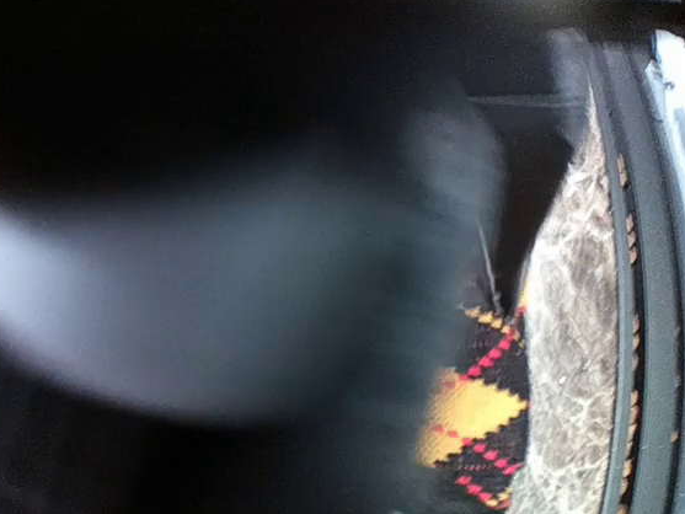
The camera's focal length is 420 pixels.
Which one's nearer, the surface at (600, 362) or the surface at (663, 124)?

The surface at (600, 362), I think.

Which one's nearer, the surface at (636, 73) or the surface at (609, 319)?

The surface at (609, 319), I think.

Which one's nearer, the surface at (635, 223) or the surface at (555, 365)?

The surface at (555, 365), I think.

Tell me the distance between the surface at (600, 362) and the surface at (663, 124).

16.7 centimeters or so.

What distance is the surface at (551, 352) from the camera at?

Around 14.6 centimeters.

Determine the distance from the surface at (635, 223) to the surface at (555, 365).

They're about 9.1 centimeters apart.

